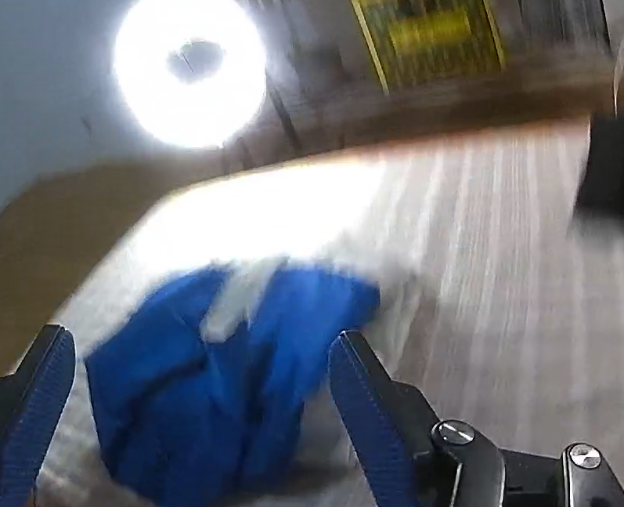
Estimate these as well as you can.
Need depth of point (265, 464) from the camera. About 361 mm
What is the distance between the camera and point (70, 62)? About 2017 mm
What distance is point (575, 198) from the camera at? About 493 mm
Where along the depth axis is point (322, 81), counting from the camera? About 1292 mm
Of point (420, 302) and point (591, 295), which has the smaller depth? Point (591, 295)
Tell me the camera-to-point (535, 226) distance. About 495 mm
